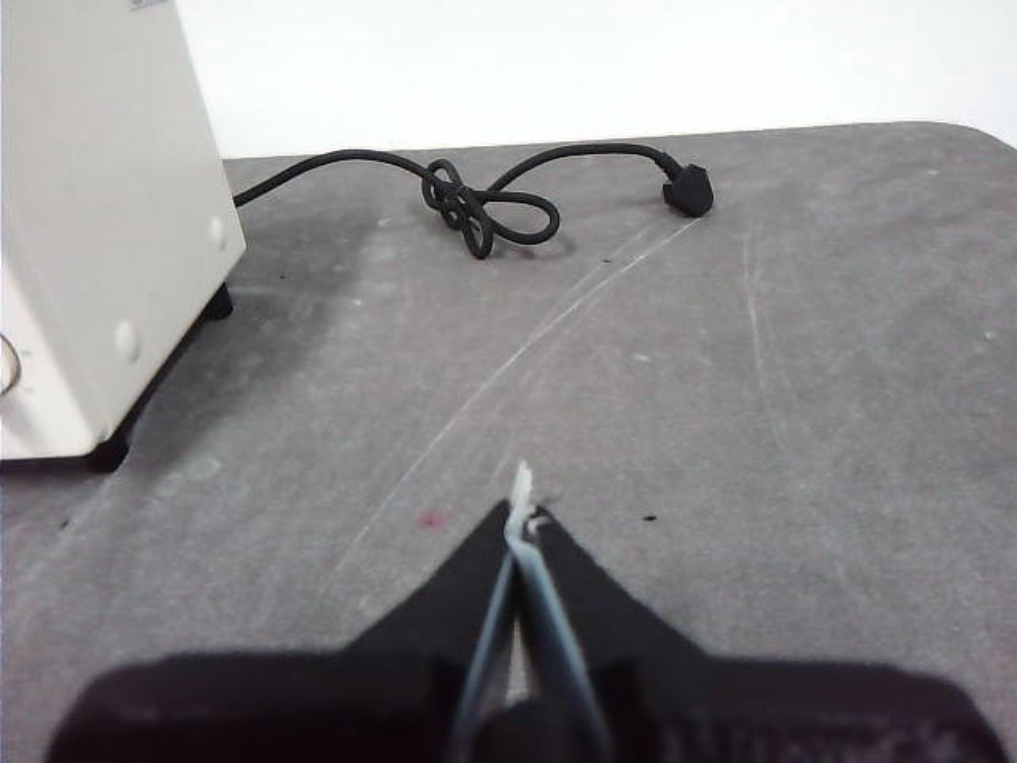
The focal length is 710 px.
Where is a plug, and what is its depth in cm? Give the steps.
Position in the image: (690, 191)
Edges: (680, 169), (696, 216)
Span in the image = √((696 - 680)² + (216 - 169)²) = 50 px
Real span ≈ 3.5 cm
Depth = focal length · real span / span in the image = 710 · 3.5 / 50 = 49.7 cm
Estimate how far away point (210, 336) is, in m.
0.427
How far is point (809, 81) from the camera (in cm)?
66.8
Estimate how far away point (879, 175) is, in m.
0.576
